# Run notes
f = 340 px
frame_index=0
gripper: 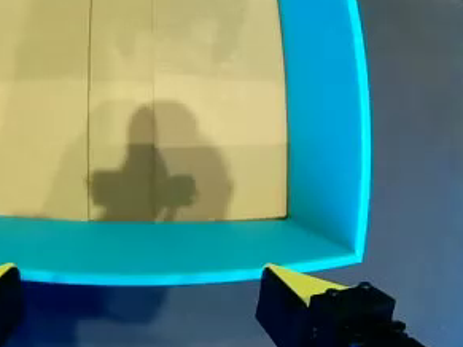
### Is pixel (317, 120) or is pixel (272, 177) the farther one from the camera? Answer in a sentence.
Pixel (272, 177) lies farther out.

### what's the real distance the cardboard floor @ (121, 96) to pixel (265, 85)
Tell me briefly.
154 mm or so.

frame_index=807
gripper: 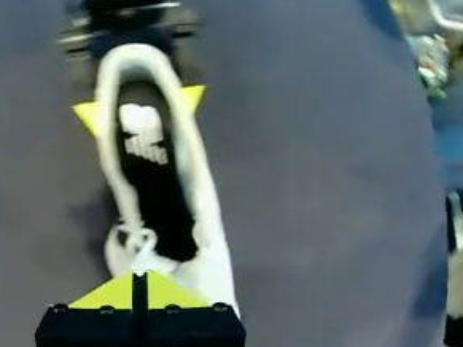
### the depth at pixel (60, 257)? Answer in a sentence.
I'd estimate 303 mm.

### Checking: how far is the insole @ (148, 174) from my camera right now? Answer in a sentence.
The depth is 298 mm.

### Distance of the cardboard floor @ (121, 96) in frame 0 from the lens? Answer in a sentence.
I'd estimate 318 mm.

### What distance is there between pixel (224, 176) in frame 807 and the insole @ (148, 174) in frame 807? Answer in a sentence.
That's roughly 88 mm.

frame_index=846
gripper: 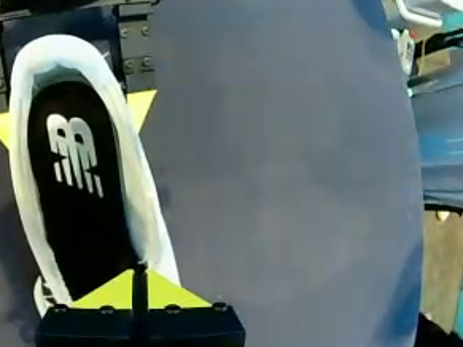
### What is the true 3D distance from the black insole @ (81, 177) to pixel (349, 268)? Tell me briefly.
Roughly 297 mm.

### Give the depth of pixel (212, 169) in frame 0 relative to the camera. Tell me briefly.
Somewhere near 349 mm.

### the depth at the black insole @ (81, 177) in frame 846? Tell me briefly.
Estimated at 207 mm.

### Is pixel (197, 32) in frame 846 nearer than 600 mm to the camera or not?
Yes

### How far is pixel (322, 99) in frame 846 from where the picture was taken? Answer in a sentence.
Pixel (322, 99) in frame 846 sits about 337 mm away.

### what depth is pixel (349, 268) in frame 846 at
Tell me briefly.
Roughly 356 mm.

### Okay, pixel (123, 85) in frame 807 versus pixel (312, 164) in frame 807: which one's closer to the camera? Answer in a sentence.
Pixel (123, 85) in frame 807 is closer to the camera.

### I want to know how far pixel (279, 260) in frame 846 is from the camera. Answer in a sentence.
The camera is 315 mm from pixel (279, 260) in frame 846.

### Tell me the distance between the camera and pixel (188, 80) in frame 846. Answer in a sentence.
It's about 276 mm away.

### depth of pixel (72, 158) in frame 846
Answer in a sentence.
It's 203 mm away.

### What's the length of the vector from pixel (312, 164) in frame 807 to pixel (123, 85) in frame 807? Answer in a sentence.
It's about 225 mm.

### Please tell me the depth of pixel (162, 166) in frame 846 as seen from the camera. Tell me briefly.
Approximately 267 mm.

